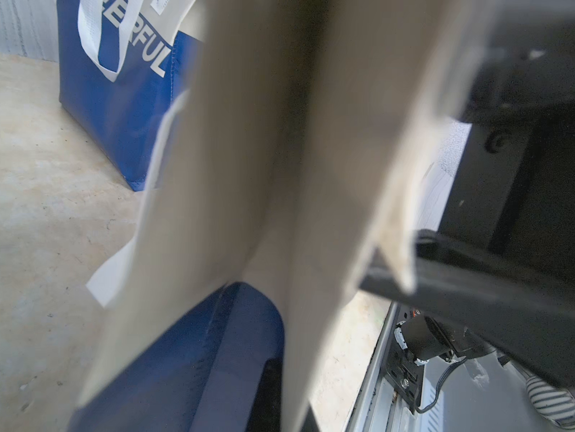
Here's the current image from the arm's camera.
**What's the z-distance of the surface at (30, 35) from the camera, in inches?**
Approx. 14.6 inches.

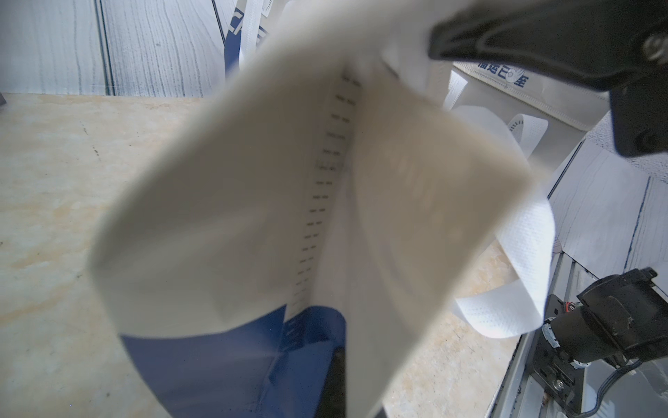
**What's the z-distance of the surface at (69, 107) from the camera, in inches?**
Approx. 13.2 inches.

